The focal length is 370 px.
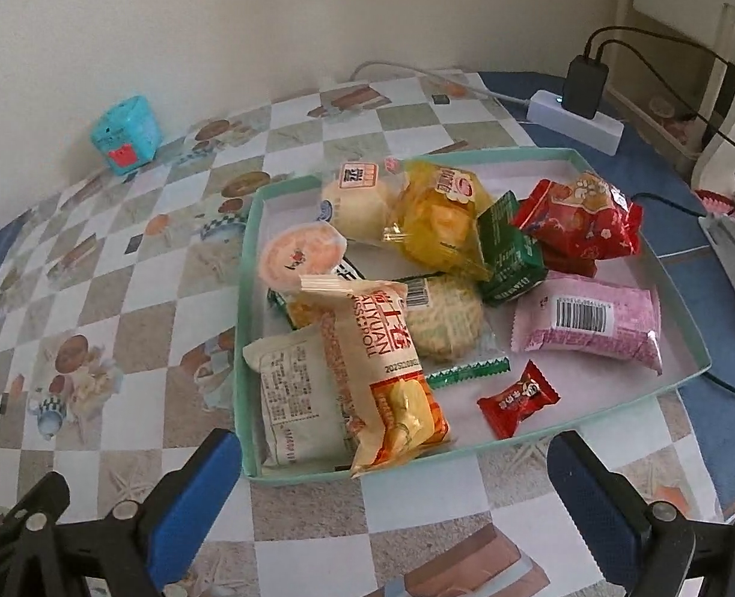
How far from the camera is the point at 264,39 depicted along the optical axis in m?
0.40

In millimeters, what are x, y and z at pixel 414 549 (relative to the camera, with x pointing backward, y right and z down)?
(-158, 23, 129)

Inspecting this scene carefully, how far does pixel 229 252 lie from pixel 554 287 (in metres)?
0.25

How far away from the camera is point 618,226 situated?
0.576 ft

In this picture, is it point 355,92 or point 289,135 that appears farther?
point 355,92

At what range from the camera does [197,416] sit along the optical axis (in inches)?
8.52

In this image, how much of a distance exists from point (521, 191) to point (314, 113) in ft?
0.90

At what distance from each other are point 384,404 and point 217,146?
0.40m

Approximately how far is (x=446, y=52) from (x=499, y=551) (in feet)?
1.89

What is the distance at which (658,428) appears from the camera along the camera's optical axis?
0.558ft

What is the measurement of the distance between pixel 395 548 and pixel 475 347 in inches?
4.65

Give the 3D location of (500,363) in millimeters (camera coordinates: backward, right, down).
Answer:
(-200, 76, 37)

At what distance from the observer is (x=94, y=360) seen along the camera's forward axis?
25.3 centimetres

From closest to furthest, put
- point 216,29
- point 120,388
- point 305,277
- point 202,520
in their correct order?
point 202,520 < point 305,277 < point 120,388 < point 216,29

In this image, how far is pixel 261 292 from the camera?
258 mm

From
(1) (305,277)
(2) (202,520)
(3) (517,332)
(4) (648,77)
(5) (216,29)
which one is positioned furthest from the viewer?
(4) (648,77)

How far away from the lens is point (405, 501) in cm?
17.4

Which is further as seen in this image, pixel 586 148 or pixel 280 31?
pixel 280 31

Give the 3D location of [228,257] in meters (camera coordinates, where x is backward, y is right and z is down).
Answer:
(-0.293, -0.116, -0.035)

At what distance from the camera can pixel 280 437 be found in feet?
0.60

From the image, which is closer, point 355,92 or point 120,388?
point 120,388

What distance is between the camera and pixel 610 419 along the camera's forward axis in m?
0.18

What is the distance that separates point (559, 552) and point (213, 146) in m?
0.52
